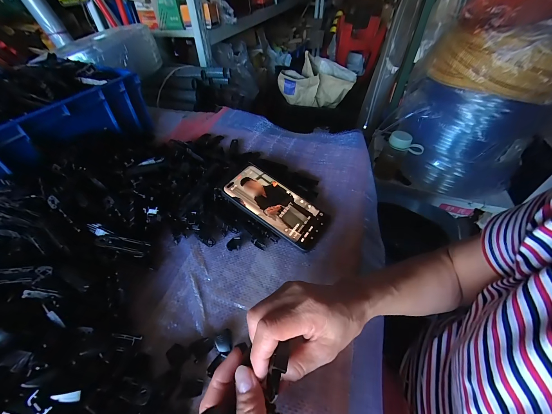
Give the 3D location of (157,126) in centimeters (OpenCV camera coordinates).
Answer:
(-28.3, -19.1, 57.3)

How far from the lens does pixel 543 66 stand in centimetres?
50.4

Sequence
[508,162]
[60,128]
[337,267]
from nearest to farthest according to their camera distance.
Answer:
[337,267] < [60,128] < [508,162]

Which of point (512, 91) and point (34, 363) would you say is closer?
point (34, 363)

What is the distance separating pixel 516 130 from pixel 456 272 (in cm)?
59.6

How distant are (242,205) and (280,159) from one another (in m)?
0.175

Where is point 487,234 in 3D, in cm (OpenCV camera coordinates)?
(22.6, 2.9, 25.5)

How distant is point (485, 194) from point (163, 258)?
90.5 centimetres

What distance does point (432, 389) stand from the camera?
11.57 inches

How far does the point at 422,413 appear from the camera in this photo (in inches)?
11.29

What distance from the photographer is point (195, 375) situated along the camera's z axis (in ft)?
0.793

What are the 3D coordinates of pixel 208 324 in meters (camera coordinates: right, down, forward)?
(-0.079, 0.137, 0.278)

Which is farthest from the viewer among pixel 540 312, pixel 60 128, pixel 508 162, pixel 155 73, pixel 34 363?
pixel 155 73

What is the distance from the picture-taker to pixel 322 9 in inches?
87.67

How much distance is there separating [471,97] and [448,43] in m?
0.153

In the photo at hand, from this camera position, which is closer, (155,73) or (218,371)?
(218,371)

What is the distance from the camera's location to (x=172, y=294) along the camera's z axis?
303mm

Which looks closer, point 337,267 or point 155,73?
point 337,267

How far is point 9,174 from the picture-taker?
0.365 meters

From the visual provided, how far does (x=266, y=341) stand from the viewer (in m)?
0.174

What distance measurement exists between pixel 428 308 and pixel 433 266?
0.053 meters

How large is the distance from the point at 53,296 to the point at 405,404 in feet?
1.410

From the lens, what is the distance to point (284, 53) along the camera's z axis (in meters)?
1.587
